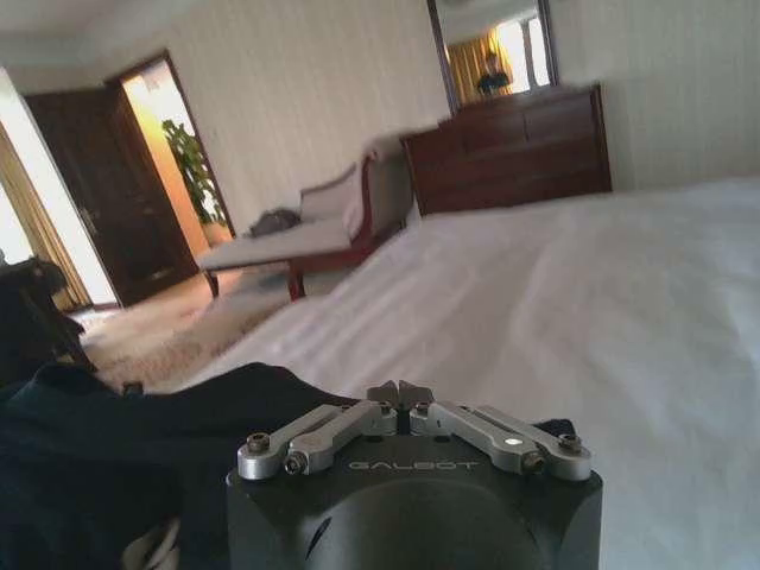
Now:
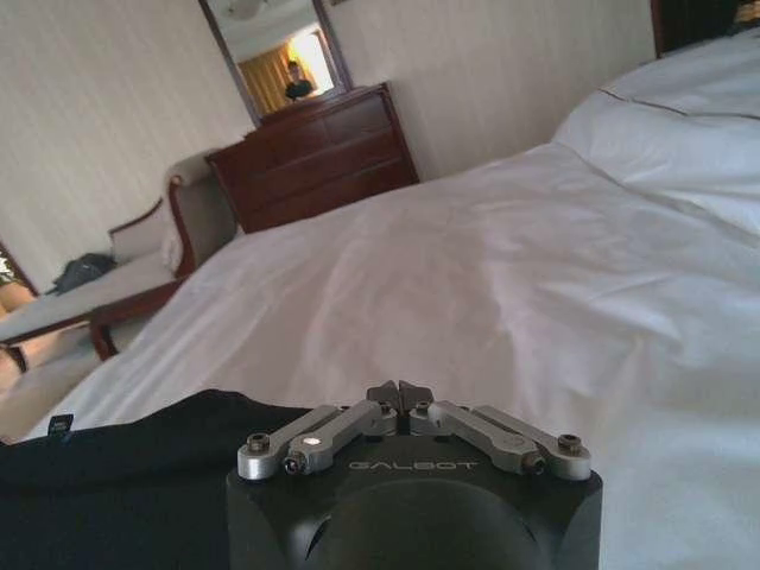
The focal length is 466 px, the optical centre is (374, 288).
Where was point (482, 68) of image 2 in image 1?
[719, 75]
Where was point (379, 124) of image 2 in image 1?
[582, 125]
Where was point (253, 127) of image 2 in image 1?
[449, 114]
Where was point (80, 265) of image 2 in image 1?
[273, 217]
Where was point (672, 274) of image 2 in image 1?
out of view
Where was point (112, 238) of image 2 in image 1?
[302, 198]
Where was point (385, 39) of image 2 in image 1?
[607, 36]
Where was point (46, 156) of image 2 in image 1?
[267, 119]
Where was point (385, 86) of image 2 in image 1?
[598, 86]
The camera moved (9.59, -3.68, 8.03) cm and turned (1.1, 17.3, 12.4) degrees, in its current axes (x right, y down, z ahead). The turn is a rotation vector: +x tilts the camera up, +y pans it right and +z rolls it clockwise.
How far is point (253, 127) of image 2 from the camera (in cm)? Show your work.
Same point in image 1: (449, 114)
Lens distortion: small
Corrected for the turn = (449, 114) rotated by (-1.1, -17.3, -12.4) degrees = (270, 126)
Shift in x = 270 − 253 = 17 px
Pixels from centre = 270 − 374 = -104 px
Depth = (focal length × move right − pixels from centre × move ahead) / shift = (466 × 9.59 − (-104) × 8.03) / 17 = (4468.94 − (-835.12)) / 17 = 5304.06 / 17 = 312.0 cm
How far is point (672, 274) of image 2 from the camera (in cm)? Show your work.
Same point in image 1: out of view, so can't triangulate
Estimated depth ≈ 47.0 cm
